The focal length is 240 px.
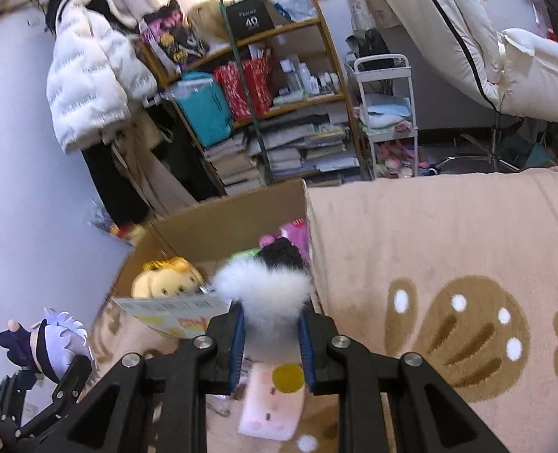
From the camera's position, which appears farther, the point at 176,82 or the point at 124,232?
the point at 124,232

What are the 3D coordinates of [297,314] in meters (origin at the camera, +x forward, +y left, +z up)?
(0.100, -0.008, -0.038)

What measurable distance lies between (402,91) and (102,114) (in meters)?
1.151

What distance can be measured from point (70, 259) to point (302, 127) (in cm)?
125.6

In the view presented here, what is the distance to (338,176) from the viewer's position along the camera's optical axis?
1.074 meters

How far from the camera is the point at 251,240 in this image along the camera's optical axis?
0.345 meters

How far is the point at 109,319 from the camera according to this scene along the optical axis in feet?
1.277

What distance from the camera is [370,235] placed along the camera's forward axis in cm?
32.6

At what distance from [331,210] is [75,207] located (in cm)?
118.9

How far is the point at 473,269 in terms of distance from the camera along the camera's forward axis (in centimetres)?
22.7

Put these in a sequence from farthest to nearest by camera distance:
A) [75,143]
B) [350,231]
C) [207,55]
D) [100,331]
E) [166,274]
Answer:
[207,55] → [75,143] → [100,331] → [350,231] → [166,274]

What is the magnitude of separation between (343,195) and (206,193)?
96.4 centimetres

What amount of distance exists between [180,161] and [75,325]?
109.9 cm

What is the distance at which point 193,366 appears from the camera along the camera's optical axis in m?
0.062

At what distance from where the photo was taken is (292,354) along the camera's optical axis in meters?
0.103

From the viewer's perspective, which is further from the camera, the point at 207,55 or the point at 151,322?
the point at 207,55

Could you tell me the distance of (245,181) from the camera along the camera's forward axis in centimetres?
111.4

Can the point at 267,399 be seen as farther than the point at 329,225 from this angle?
No

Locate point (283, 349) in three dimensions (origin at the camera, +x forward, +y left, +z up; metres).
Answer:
(0.102, -0.002, -0.057)

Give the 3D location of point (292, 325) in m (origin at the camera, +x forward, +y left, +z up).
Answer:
(0.100, -0.006, -0.044)

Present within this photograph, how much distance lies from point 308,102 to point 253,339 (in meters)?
0.932

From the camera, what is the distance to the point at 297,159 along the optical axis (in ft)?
3.421

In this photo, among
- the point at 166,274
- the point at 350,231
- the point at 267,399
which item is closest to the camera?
the point at 267,399
